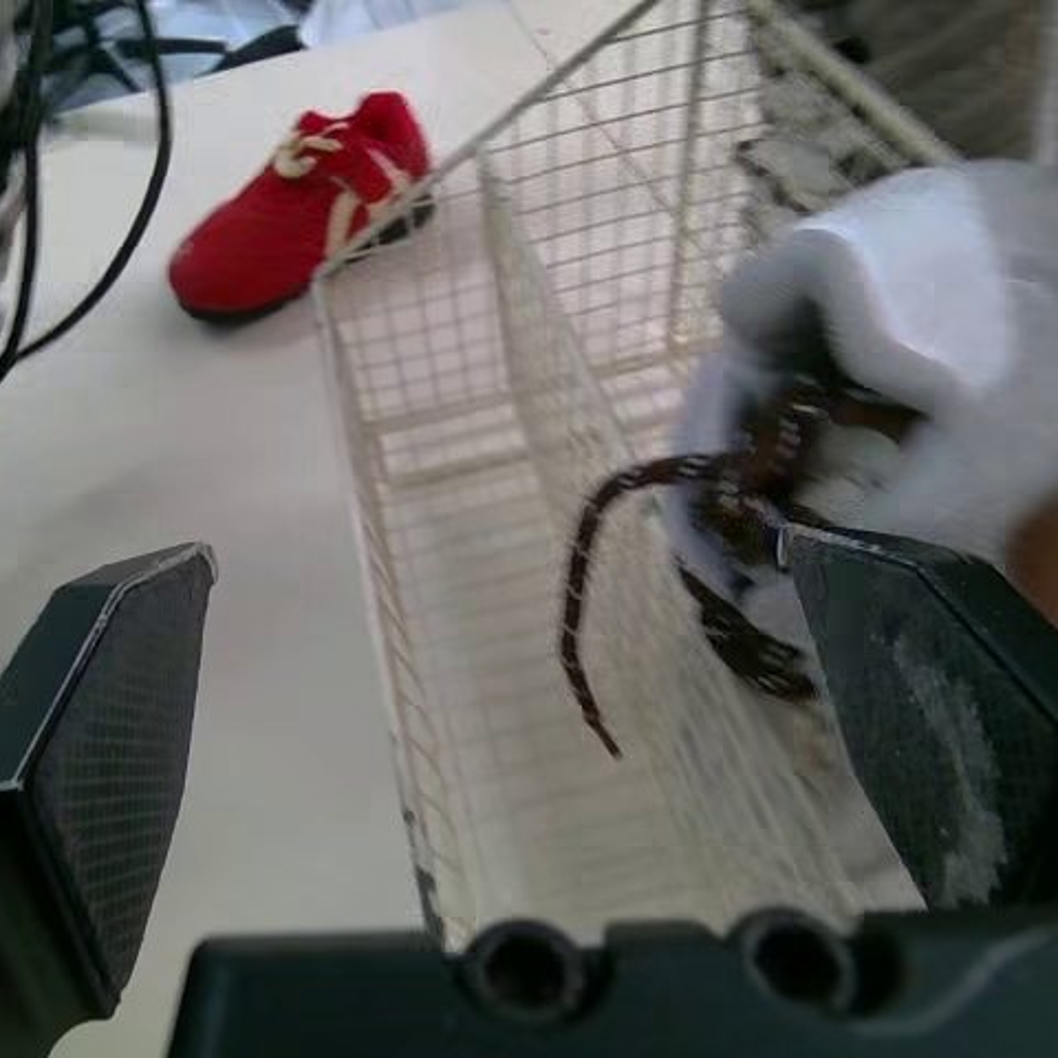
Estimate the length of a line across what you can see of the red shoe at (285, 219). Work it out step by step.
Physical size ≈ 15.5 cm
Edges: (191, 311), (406, 103)
Size in the image = √((406 - 191)² + (311 - 103)²) = 299 px
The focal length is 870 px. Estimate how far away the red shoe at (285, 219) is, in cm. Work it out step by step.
Distance = focal length · physical size / size in the image = 870 · 15.5 / 299 = 45.1 cm
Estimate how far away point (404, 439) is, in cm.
39.0
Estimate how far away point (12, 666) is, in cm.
6.9
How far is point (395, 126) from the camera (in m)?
0.442
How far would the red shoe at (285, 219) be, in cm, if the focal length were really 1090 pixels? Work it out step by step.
Distance = focal length · physical size / size in the image = 1090 · 15.5 / 299 = 56.5 cm
